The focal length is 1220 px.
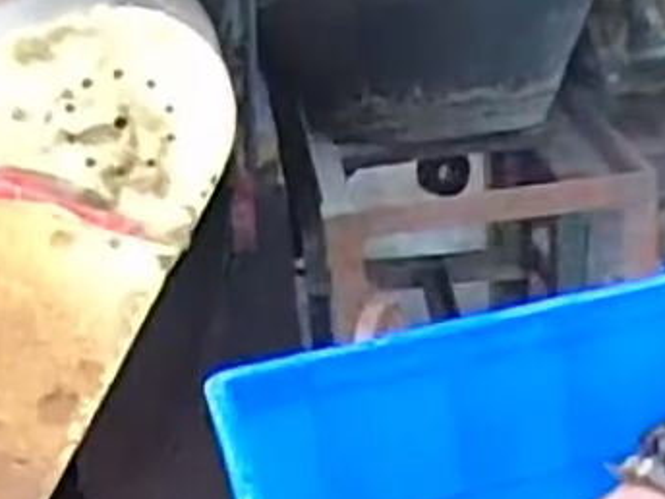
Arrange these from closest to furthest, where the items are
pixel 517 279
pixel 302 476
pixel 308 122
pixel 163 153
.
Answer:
pixel 302 476, pixel 163 153, pixel 308 122, pixel 517 279

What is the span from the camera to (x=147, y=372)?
1.319m

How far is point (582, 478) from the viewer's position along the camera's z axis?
0.927 meters

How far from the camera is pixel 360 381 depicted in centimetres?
85.6

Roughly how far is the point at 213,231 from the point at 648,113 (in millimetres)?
835

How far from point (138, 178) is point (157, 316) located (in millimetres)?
175

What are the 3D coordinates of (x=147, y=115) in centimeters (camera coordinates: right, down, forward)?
(-17.7, -12.8, 116.0)

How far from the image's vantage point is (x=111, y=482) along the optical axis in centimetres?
137.3

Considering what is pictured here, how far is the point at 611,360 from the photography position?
35.39 inches

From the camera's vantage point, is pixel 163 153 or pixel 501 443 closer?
pixel 501 443

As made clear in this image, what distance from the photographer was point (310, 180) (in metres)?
1.603

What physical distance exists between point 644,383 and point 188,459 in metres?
0.625

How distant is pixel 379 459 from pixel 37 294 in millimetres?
479

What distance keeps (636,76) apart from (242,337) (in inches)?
29.99

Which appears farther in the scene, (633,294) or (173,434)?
(173,434)

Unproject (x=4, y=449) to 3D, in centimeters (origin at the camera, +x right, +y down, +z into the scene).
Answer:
(-35.4, 21.6, 130.1)

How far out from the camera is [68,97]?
3.765ft

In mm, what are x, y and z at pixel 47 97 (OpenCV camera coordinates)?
(-269, -143, 1140)

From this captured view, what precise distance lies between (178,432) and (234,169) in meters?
0.307

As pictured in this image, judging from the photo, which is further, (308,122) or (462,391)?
(308,122)

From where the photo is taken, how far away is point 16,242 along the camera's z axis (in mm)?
1190

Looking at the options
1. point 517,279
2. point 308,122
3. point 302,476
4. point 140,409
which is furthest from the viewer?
point 517,279

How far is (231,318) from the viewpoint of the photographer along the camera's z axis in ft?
4.535
